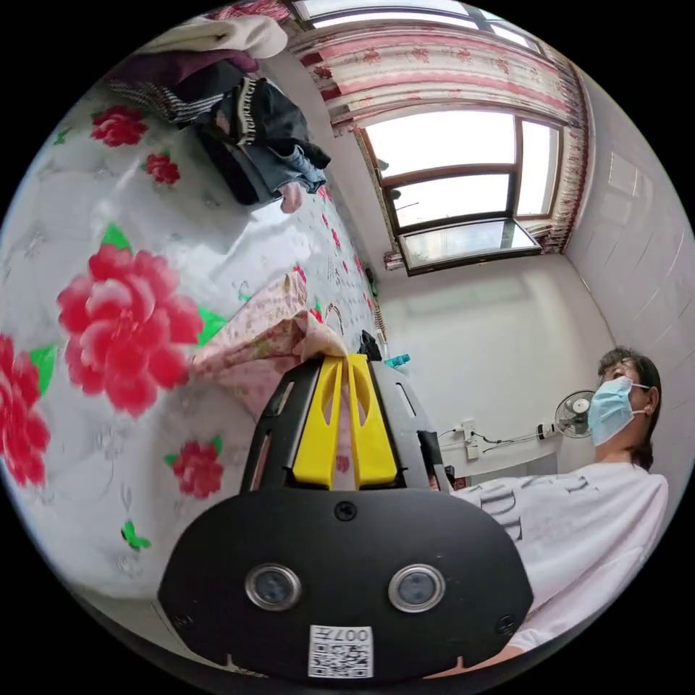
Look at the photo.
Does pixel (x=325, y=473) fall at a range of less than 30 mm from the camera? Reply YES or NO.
NO.
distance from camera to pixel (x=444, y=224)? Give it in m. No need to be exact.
1.74 m.
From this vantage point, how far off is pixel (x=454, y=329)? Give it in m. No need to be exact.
1.73 m.
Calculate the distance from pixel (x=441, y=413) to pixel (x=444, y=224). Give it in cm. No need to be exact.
185 cm.
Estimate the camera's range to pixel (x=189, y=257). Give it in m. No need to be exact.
0.23 m.
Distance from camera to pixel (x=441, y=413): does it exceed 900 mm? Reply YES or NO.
YES.
